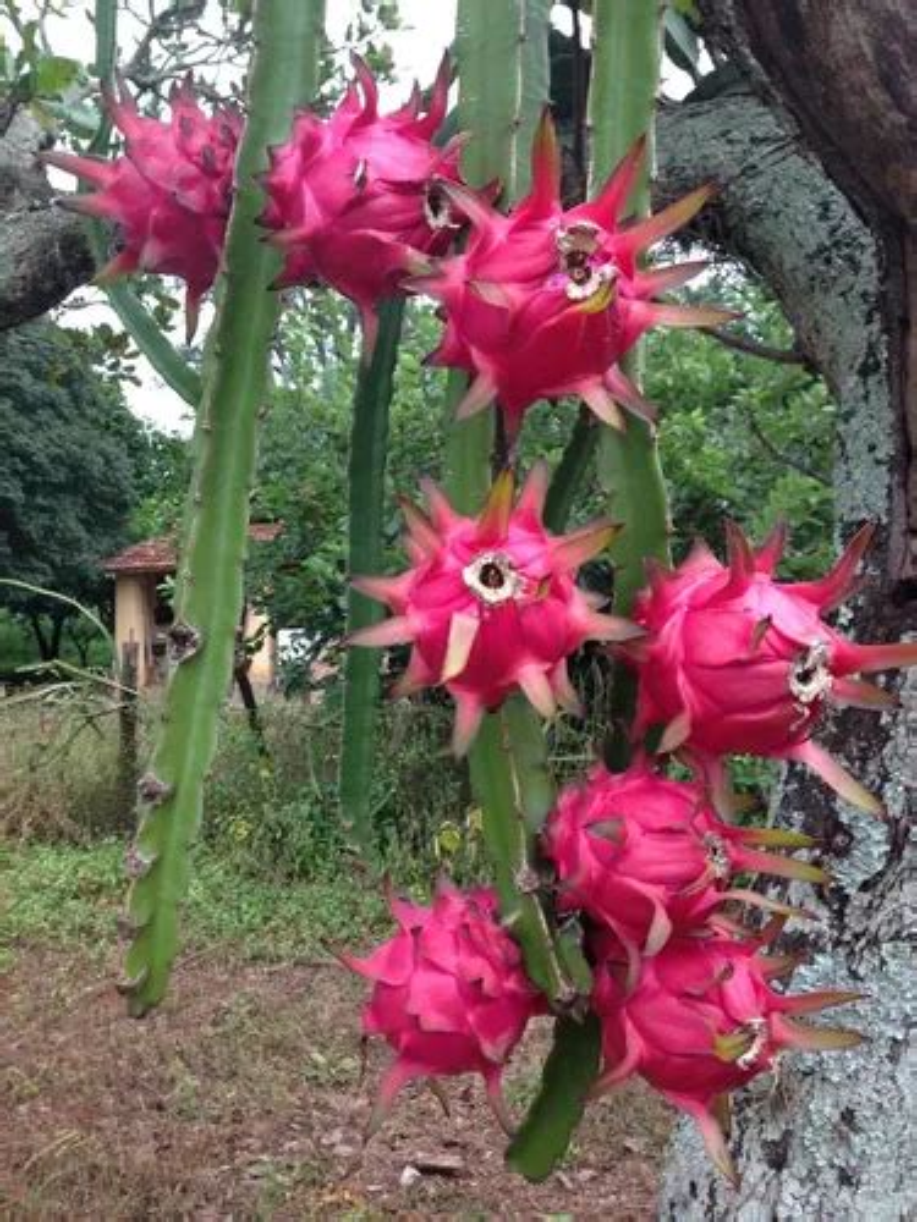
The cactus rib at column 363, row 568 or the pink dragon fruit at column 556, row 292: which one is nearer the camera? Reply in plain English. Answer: The cactus rib at column 363, row 568 and the pink dragon fruit at column 556, row 292 differ in depth, and the closer of them is the pink dragon fruit.
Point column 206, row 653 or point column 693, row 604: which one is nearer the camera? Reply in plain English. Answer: Point column 206, row 653 and point column 693, row 604 differ in depth, and the closer of them is point column 693, row 604.
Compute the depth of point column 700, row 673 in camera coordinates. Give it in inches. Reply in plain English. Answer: The distance between the camera and point column 700, row 673 comes out to 40 inches.
